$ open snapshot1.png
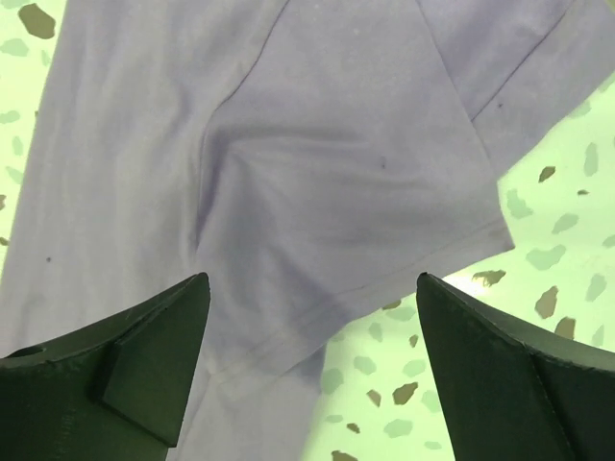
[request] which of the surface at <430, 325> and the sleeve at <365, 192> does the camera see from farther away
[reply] The sleeve at <365, 192>.
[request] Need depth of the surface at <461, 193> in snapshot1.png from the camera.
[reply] 21.3 centimetres.
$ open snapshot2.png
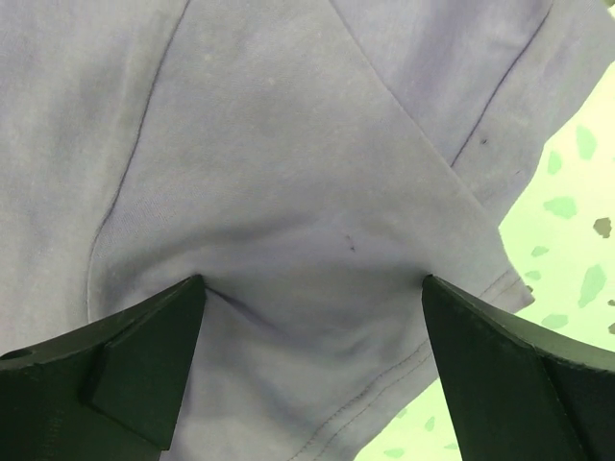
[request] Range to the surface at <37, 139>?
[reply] 13.4 centimetres.
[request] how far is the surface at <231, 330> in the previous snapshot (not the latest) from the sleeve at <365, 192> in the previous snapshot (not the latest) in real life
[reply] 12.1 centimetres.
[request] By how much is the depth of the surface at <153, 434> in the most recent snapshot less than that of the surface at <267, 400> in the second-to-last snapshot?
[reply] 15.1 centimetres.
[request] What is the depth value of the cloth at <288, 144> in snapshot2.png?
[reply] 13.7 centimetres.
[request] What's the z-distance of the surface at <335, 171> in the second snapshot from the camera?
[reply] 14.1 centimetres.
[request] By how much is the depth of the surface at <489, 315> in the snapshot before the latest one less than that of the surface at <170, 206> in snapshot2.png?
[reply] 3.9 centimetres.
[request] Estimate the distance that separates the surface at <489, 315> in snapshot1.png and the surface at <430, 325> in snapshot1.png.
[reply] 3.5 centimetres.
